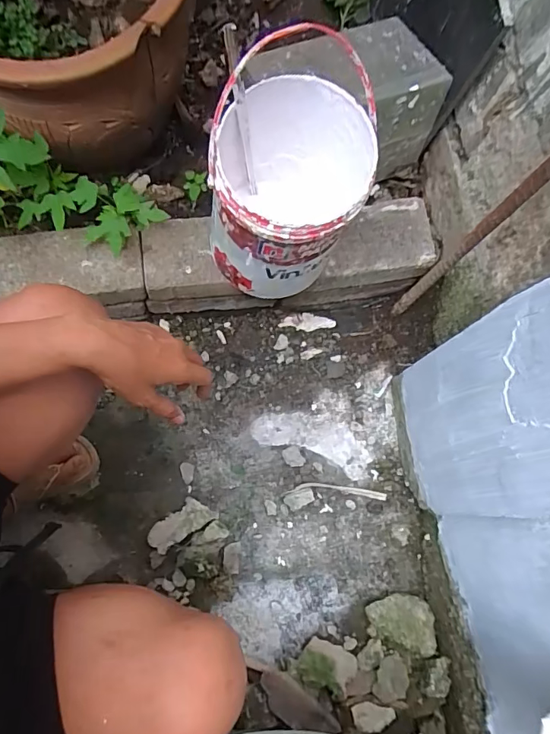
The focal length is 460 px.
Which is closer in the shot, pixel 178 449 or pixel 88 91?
pixel 88 91

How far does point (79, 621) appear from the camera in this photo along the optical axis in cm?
35.4

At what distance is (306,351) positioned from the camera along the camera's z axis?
78.9cm

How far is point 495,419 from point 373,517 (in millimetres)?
298

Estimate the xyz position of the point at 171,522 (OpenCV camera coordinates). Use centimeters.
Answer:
(-16.1, 23.8, 66.0)

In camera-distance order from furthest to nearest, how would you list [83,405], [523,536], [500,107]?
1. [500,107]
2. [523,536]
3. [83,405]

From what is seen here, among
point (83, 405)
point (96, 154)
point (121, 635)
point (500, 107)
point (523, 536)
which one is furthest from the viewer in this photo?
point (96, 154)

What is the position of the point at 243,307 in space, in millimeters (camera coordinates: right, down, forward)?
(-58, -92, 745)

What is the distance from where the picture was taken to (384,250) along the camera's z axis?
701 mm

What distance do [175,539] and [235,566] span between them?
0.104 meters

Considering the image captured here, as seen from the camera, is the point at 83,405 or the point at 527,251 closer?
the point at 83,405

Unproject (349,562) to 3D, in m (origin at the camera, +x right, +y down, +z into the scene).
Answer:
(0.111, 0.312, 0.719)

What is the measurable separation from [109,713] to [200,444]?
44.6 cm

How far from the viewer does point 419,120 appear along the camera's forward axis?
0.724 meters

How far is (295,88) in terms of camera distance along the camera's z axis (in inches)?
20.78

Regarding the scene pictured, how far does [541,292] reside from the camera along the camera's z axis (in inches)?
18.07

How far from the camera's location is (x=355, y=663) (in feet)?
2.141

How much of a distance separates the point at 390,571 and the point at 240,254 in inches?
21.03

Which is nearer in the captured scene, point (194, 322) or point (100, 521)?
point (100, 521)

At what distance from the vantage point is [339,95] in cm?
52.7

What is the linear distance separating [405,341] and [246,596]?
0.482m

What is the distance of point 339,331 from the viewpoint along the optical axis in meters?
0.800

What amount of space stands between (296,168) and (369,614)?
2.106 feet
